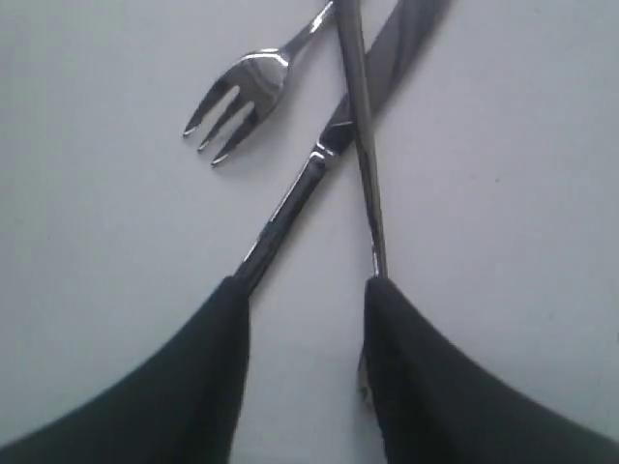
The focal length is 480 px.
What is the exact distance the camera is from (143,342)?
0.21 metres

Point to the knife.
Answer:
(307, 183)

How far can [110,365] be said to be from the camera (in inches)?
8.39

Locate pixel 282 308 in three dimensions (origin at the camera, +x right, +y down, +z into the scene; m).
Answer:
(-0.011, 0.040, 0.201)

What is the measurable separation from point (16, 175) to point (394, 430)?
196mm

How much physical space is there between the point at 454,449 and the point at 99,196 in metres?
0.18

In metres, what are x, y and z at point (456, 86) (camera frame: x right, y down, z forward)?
(0.058, -0.050, 0.189)

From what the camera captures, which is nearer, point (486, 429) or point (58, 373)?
point (486, 429)

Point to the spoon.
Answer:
(363, 146)

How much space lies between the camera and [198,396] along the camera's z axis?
0.08 meters

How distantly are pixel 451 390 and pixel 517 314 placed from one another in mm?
129

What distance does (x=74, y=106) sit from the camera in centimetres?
20.6

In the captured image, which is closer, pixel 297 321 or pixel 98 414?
pixel 98 414

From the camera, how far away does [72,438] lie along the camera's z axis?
0.203ft

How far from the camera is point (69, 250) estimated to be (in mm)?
211

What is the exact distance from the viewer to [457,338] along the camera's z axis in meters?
0.20

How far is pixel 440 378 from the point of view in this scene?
84mm

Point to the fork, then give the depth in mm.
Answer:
(234,104), 196 mm

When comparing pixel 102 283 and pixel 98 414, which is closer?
pixel 98 414

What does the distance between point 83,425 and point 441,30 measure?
0.18m
